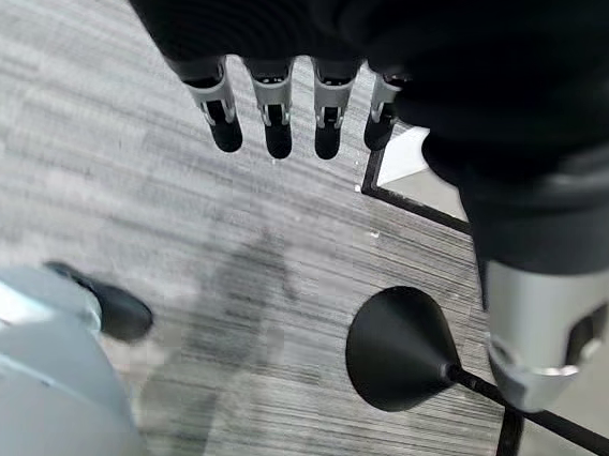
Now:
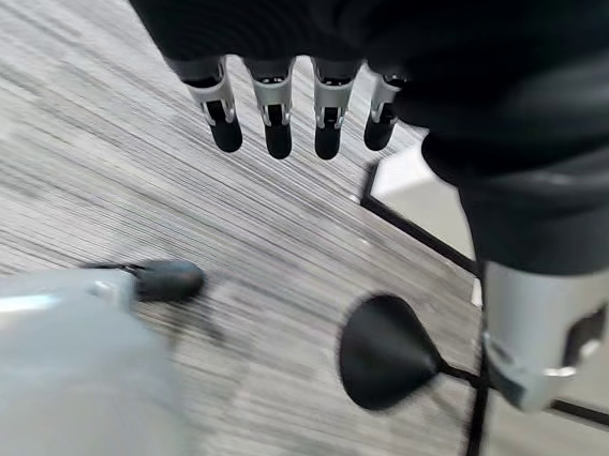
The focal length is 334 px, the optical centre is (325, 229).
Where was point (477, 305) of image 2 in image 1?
hidden
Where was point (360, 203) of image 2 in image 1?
[368, 193]
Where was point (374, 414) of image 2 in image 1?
[392, 415]
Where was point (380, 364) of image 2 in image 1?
[391, 369]
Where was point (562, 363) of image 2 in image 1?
on the gripper
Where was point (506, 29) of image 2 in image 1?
on the gripper
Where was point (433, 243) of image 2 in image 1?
[457, 226]
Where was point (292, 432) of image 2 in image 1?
[300, 438]
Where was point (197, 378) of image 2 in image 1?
[197, 392]
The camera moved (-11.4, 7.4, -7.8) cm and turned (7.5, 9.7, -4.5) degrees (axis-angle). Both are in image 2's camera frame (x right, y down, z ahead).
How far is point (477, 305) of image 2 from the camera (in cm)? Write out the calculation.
In image 1: hidden, so can't triangulate
Depth ≈ 92.7 cm
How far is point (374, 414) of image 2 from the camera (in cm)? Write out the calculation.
In image 1: (392, 415)
Lens distortion: small
With the camera's turn undone = (392, 415) rotated by (-7.5, -9.7, 4.5) degrees = (320, 476)
Parallax in y = 476 - 414 = 62 px
Pixels from centre = 476 - 229 = 247 px
Depth = (focal length * move down - pixels from centre * move ahead) / parallax = (334 * 7.4 - 247 * (-7.8)) / 62 = (2471.6 - (-1926.6)) / 62 = 4398.2 / 62 = 70.9 cm
